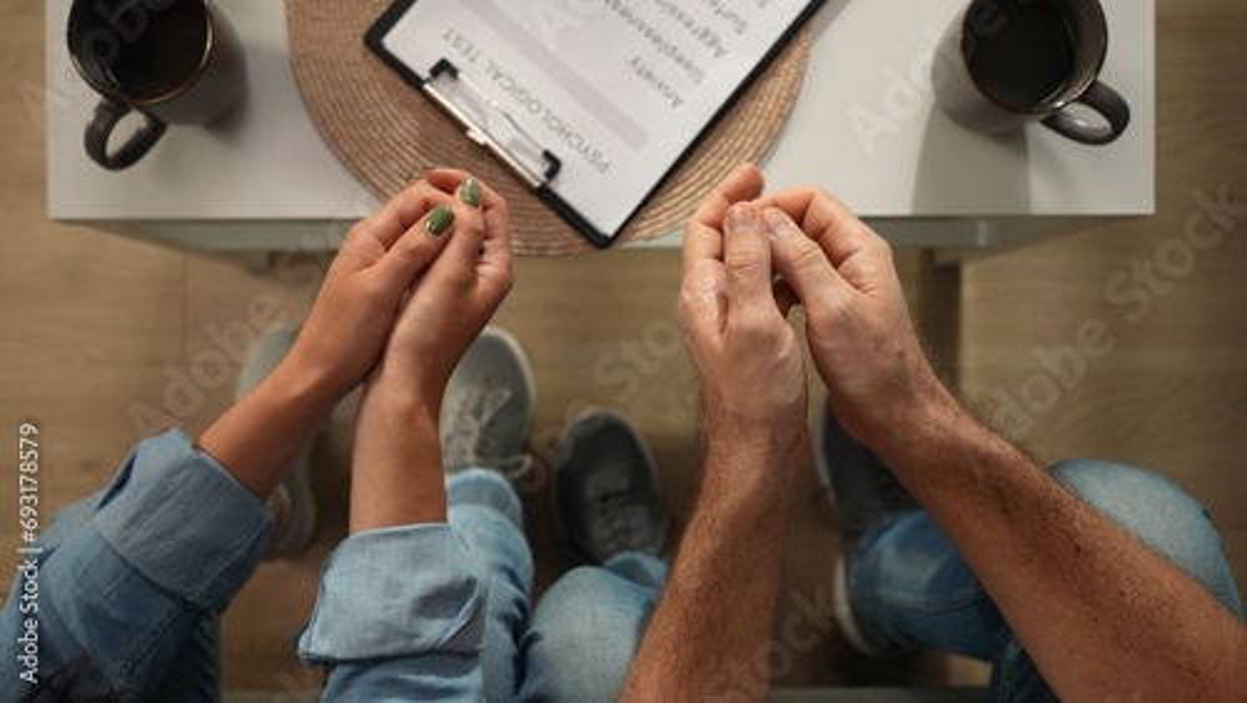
The camera's distance to the clipboard clip at (482, 133) comes out to 41 inches.
Lengthwise, the clipboard clip at (482, 133) comes in at around 5 inches.
